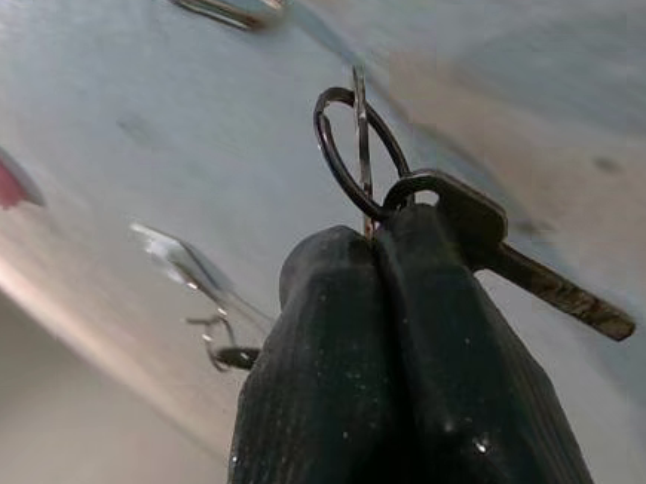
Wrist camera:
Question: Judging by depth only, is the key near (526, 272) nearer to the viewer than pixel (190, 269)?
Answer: Yes.

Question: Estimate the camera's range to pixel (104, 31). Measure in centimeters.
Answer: 18.4

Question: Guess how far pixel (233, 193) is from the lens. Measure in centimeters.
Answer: 22.3

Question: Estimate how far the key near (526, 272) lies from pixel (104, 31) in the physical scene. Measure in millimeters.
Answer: 146

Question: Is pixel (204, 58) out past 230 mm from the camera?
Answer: No.

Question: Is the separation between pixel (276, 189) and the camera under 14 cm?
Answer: No.

